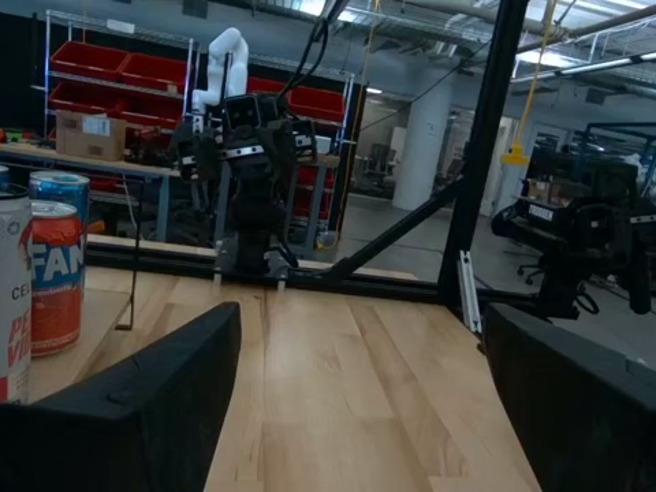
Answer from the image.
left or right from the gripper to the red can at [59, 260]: left
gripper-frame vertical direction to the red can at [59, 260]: down
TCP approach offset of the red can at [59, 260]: 231 millimetres
